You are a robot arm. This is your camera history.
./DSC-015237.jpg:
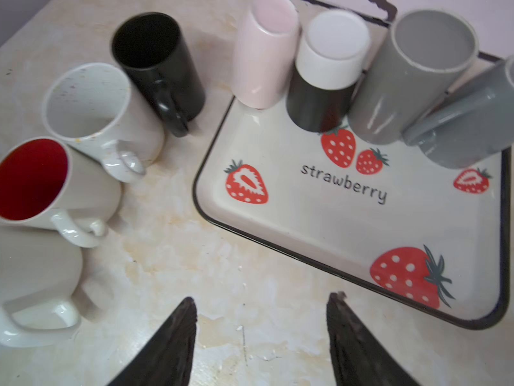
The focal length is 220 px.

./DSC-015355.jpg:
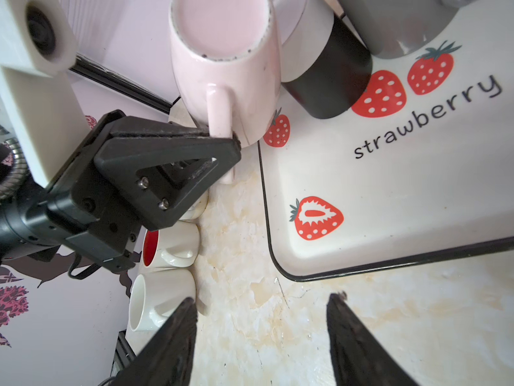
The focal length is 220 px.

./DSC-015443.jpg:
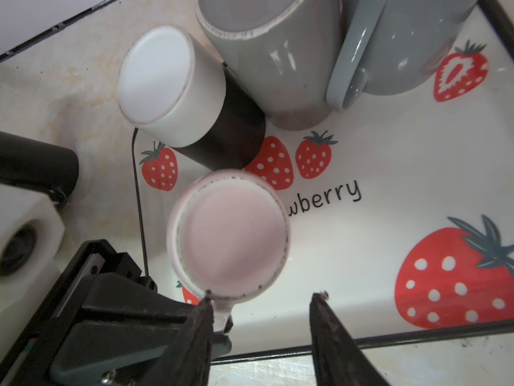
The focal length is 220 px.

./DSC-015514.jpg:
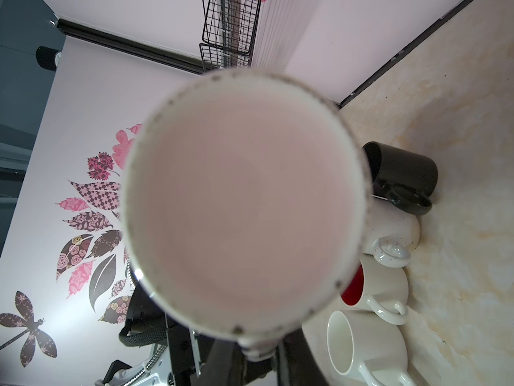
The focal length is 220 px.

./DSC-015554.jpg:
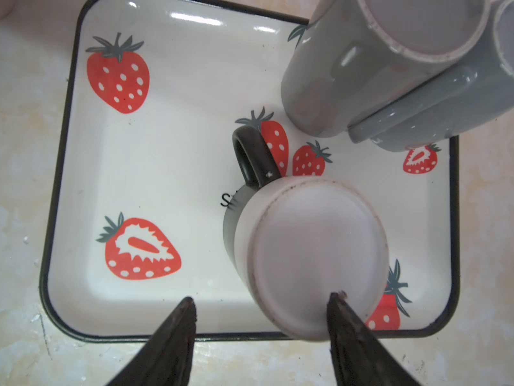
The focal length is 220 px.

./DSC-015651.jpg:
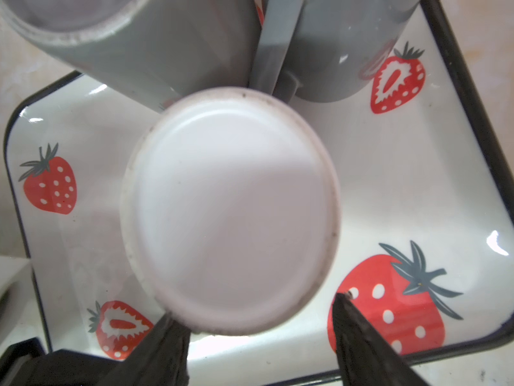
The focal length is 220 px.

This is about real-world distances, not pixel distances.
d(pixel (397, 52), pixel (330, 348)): 19.8 cm
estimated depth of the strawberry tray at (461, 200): 13.6 cm
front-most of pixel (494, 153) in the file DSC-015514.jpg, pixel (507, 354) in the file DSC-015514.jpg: Pixel (507, 354) in the file DSC-015514.jpg
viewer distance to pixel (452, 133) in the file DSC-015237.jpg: 23.2 cm
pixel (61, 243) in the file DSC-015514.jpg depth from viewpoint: 67.8 cm
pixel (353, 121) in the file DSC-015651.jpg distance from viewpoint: 14.9 cm
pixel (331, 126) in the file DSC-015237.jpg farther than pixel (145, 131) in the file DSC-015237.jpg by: 3.7 cm
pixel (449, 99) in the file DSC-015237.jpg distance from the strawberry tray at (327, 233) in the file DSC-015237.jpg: 18.9 cm
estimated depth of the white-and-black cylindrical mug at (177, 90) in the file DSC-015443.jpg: 13.1 cm
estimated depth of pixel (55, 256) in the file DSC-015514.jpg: 67.5 cm
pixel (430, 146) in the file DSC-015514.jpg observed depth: 34.7 cm
